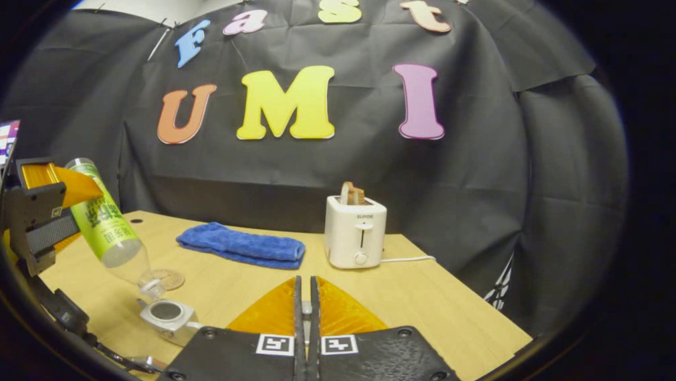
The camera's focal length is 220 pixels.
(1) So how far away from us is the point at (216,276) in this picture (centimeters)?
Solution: 36
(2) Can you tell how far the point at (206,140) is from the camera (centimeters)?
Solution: 68
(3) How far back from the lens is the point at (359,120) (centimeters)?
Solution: 65
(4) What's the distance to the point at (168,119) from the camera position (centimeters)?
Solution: 68
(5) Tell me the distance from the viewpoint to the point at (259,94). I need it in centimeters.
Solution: 67
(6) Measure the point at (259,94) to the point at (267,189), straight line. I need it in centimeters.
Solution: 40
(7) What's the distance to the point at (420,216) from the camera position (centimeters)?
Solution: 67
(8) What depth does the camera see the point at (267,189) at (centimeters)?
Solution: 69
